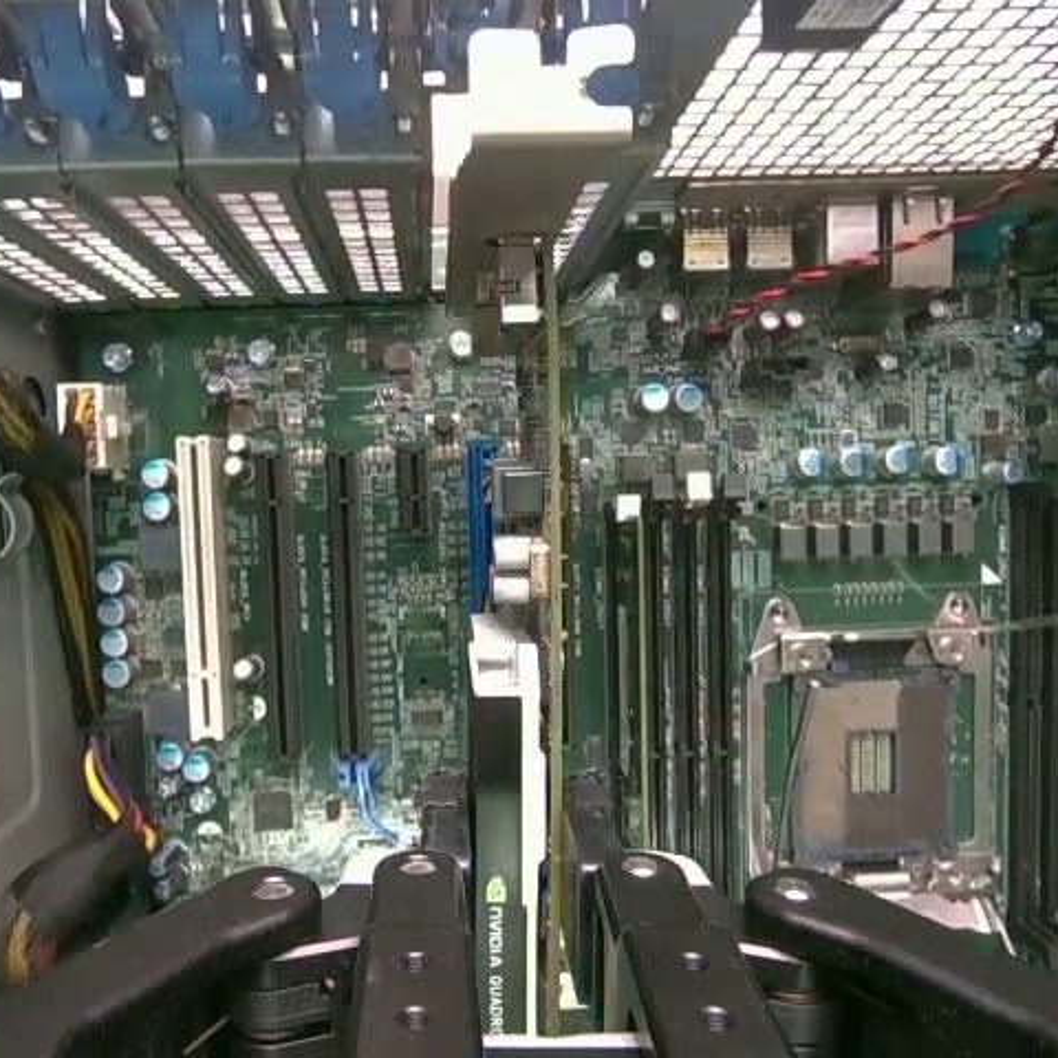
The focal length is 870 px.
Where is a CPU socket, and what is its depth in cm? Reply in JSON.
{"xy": [871, 761], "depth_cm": 26.6}
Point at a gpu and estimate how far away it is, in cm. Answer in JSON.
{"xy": [508, 926], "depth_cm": 12.9}
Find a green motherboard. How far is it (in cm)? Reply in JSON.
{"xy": [353, 397], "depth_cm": 25.6}
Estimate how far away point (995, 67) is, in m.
0.165
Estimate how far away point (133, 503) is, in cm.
25.5
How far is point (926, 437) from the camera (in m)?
0.261
